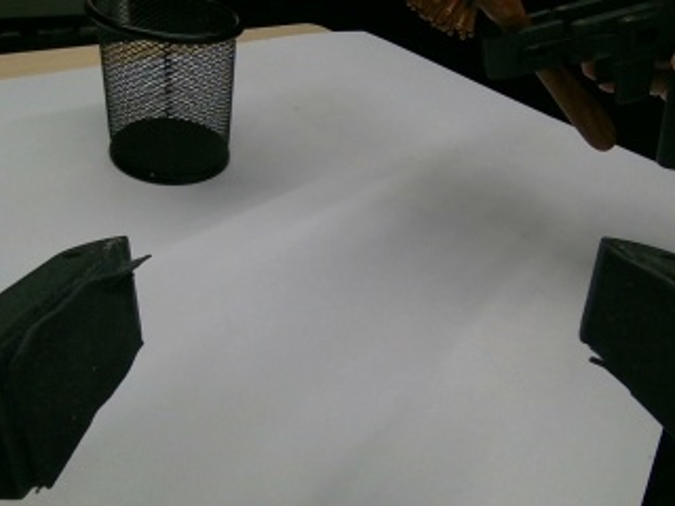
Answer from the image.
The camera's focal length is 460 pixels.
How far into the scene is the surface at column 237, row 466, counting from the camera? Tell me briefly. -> The surface at column 237, row 466 sits about 7.0 inches away.
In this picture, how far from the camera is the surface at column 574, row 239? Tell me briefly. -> I'd estimate 14.3 inches.
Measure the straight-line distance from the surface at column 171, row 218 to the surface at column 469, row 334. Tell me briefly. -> ~7.5 inches
